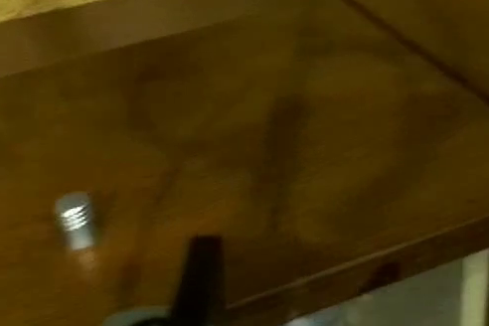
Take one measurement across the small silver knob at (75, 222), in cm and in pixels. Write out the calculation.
Real size ≈ 2.1 cm
Edges: (70, 193), (80, 248)
Apparent size = √((80 - 70)² + (248 - 193)²) = 56 px
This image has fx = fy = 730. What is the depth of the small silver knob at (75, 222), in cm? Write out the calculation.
Distance = focal length · real size / apparent size = 730 · 2.1 / 56 = 27.4 cm
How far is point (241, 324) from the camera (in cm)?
23.7
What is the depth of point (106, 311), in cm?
23.8
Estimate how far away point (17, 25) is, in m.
1.109
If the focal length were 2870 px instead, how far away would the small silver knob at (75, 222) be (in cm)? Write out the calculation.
Distance = focal length · real size / apparent size = 2870 · 2.1 / 56 = 107.6 cm
